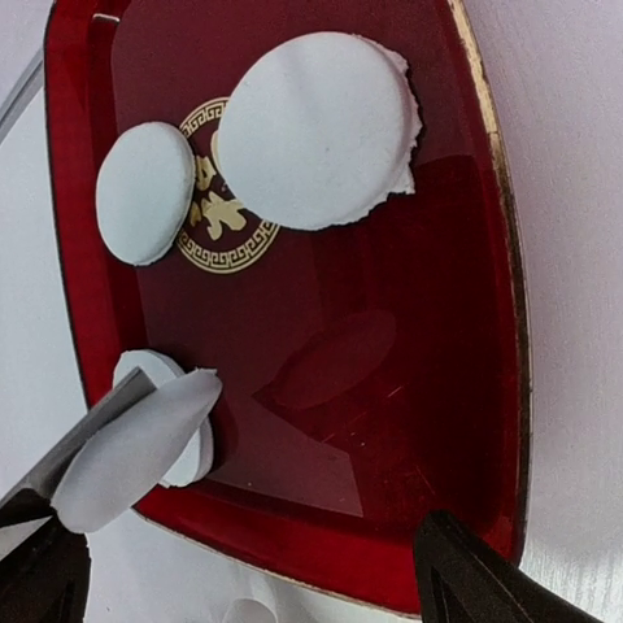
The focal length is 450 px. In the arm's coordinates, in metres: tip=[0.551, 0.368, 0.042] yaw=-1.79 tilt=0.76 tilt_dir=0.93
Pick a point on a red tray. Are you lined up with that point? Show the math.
Red tray: at (369, 428)
Spot straight below the gripper: (344, 475)
Error right in the image ≈ 0.006 m
Error up in the image ≈ 0.017 m
Image right, in the arm's axes = (cos(yaw), sin(yaw)) = (cos(-1.79), sin(-1.79)) = (-0.217, -0.976)
Image up, in the arm's axes = (-sin(yaw), cos(yaw)) = (0.976, -0.217)
Move = error right × image right + error up × image up = 0.006 × (-0.217, -0.976) + 0.017 × (0.976, -0.217) = (0.015, -0.010) m
Target = tip + move = (0.551, 0.368) + (0.015, -0.010) = (0.566, 0.358) m
Length of the move = √(0.015² + (-0.010)²) = 0.018 m
Lined up (within 0.02 m)? 0.018 < 0.02, so yes
